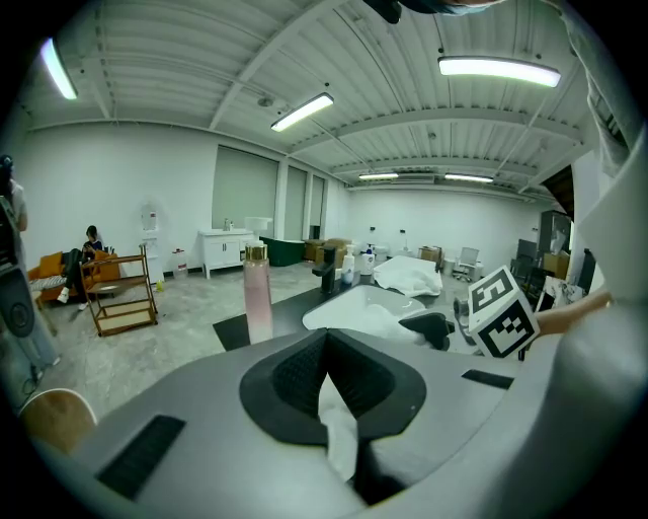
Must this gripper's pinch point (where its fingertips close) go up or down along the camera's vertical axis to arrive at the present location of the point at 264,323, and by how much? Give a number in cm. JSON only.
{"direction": "down", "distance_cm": 7.0}

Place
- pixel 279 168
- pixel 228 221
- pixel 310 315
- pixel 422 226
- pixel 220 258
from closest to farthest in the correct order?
pixel 310 315, pixel 220 258, pixel 228 221, pixel 279 168, pixel 422 226

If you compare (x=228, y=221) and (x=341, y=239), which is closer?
(x=228, y=221)

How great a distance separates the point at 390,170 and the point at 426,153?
1.506 metres

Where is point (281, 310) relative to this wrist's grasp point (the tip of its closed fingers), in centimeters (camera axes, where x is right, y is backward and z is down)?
(-13.1, -31.3, 10.9)

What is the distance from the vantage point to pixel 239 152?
107.35 inches

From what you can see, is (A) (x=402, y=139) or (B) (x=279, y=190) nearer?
(A) (x=402, y=139)

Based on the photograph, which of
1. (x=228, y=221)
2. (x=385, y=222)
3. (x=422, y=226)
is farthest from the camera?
(x=385, y=222)

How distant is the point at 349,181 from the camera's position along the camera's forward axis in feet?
17.697

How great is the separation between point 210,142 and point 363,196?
16.756ft

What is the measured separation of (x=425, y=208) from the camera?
14.208 ft

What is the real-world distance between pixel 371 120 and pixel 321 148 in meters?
1.597

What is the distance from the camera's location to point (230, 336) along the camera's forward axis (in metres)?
0.288

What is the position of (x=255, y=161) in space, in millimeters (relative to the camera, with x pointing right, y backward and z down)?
(-1601, -3084, -2171)

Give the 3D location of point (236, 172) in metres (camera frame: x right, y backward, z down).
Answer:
(-1.890, -2.808, -1.763)

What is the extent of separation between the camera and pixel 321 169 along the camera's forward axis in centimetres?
433.0

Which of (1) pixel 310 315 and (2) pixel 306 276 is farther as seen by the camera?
(2) pixel 306 276

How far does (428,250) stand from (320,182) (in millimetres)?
3973

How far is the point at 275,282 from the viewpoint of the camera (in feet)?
8.399

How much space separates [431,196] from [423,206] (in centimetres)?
42.0

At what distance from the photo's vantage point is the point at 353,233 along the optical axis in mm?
6151

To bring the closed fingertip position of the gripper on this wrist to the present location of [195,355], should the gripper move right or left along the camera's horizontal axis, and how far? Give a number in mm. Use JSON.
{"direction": "left", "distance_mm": 1038}

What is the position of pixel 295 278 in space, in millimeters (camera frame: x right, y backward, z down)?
(-550, -2835, 442)

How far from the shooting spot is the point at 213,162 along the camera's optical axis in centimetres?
231.9

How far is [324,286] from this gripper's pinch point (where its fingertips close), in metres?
0.461

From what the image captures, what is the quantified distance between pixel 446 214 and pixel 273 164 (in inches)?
203.97

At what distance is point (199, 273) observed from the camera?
2.458 metres
